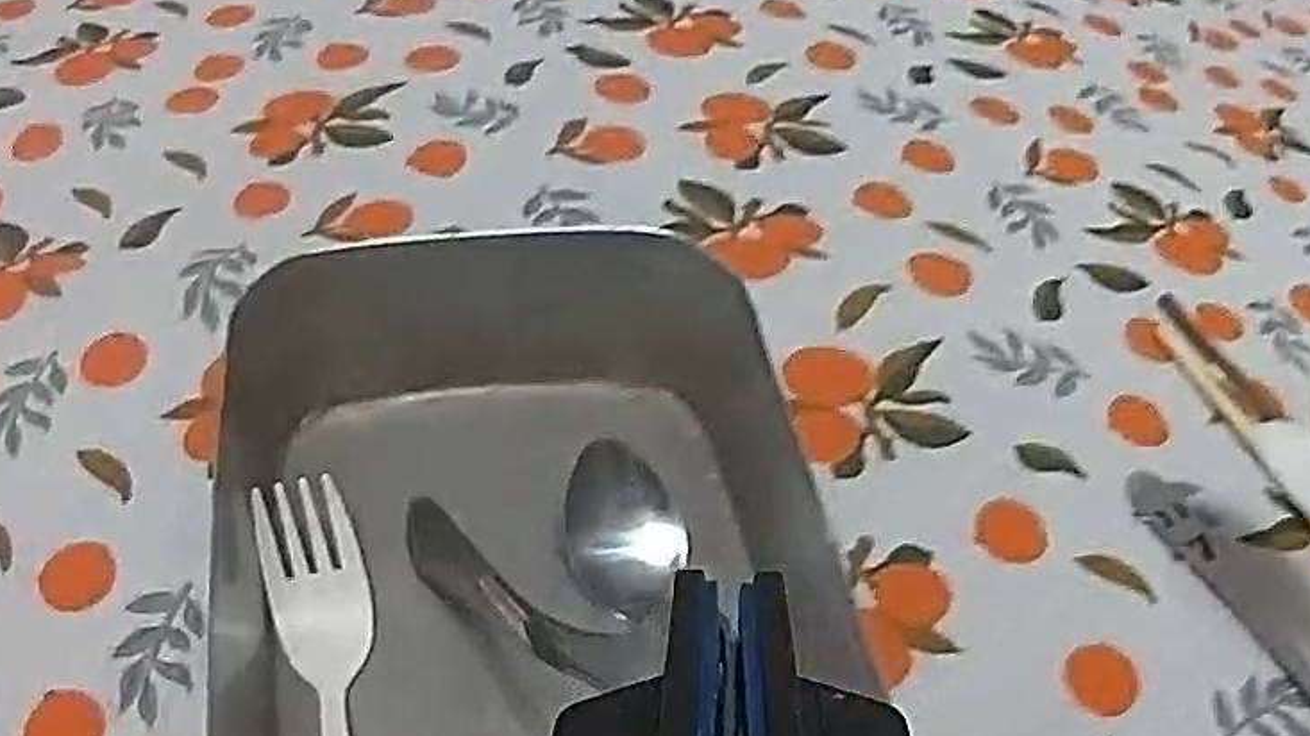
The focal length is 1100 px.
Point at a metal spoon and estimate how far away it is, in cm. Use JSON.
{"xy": [626, 540], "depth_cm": 24.8}
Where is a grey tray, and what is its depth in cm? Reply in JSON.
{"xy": [458, 370], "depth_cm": 28.7}
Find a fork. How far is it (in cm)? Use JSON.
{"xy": [319, 588], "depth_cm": 23.3}
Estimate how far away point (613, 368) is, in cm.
29.7
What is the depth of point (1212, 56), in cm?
52.2
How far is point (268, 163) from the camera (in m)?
0.356
